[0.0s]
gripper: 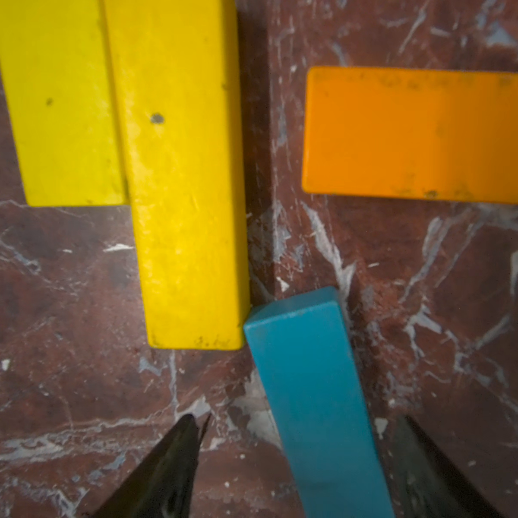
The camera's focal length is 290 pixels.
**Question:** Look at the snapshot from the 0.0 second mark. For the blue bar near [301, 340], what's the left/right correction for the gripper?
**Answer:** Right 0.2cm.

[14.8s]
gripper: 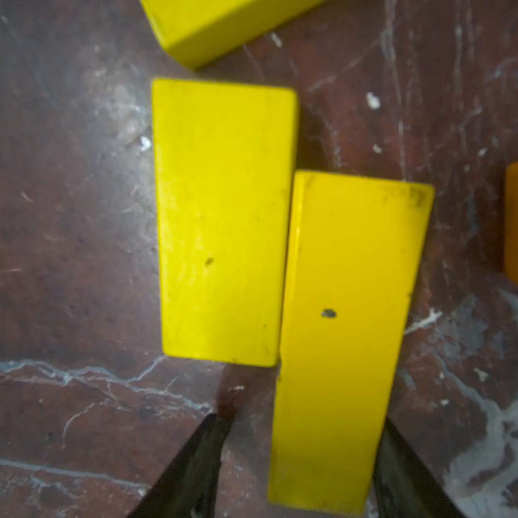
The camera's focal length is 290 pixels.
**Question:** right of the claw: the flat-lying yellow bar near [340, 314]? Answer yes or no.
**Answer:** Yes.

